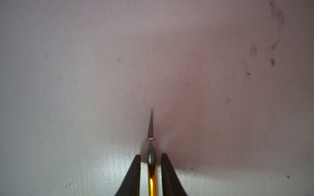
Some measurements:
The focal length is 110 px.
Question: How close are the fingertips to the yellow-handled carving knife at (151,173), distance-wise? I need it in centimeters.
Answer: 0.9 centimeters

